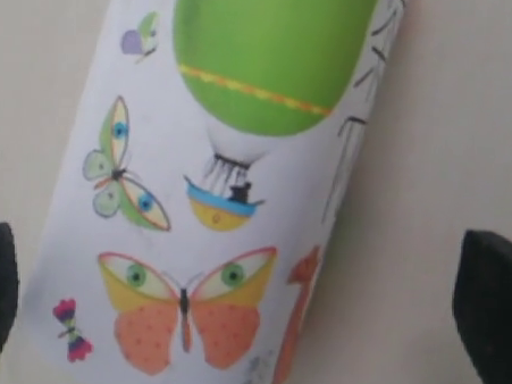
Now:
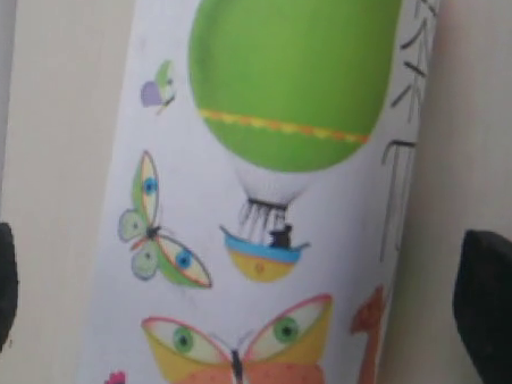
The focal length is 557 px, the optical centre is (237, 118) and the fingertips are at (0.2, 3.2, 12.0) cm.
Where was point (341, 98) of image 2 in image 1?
[313, 72]
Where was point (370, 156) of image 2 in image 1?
[330, 128]
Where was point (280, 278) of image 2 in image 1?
[234, 229]
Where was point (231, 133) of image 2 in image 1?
[206, 91]
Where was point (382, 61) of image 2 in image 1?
[354, 45]
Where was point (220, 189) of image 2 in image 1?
[189, 142]
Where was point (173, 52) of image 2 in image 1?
[159, 5]
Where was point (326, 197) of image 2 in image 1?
[286, 161]
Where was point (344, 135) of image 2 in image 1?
[311, 107]
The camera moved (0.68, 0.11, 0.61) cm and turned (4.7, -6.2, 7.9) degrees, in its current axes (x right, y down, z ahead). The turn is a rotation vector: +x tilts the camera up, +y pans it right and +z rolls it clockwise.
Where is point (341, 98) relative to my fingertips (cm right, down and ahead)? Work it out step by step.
Same point in image 1: (313, 72)
Lens distortion: small
Corrected for the turn = (313, 72) rotated by (-4.7, 6.2, -7.9) degrees = (371, 103)
Disparity in x = 371 − 341 = 30 px
Pixels from centre = 371 − 237 = 134 px
Depth = (focal length × move right − pixels from centre × move ahead) ÷ disparity = (557 × 0.68 − 134 × 0.61) ÷ 30 = (378.76 − 81.74) ÷ 30 = 297.02 ÷ 30 = 9.9 cm
Right of the camera = (x − centre x) × depth ÷ focal length = (341 − 237) × 9.9 ÷ 557 = 1.8 cm
Down from the camera = (y − centre y) × depth ÷ focal length = (98 − 118) × 9.9 ÷ 557 = -0.4 cm
From the fingertips = (right, down, depth) − fingertips = (1.8, -0.4, 9.9) − (0.2, 3.2, 12.0) = (1.6, -3.6, -2.1) cm
Between the fingers? no
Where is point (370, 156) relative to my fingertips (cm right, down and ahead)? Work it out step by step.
Same point in image 1: (330, 128)
Lens distortion: small
Corrected for the turn = (330, 128) rotated by (-4.7, 6.2, -7.9) degrees = (397, 157)
Disparity in x = 397 − 370 = 27 px
Pixels from centre = 397 − 237 = 160 px
Depth = (focal length × move right − pixels from centre × move ahead) ÷ disparity = (557 × 0.68 − 160 × 0.61) ÷ 27 = (378.76 − 97.6) ÷ 27 = 281.16 ÷ 27 = 10.4 cm
Right of the camera = (x − centre x) × depth ÷ focal length = (370 − 237) × 10.4 ÷ 557 = 2.5 cm
Down from the camera = (y − centre y) × depth ÷ focal length = (156 − 118) × 10.4 ÷ 557 = 0.7 cm
From the fingertips = (right, down, depth) − fingertips = (2.5, 0.7, 10.4) − (0.2, 3.2, 12.0) = (2.3, -2.5, -1.6) cm
Between the fingers? no
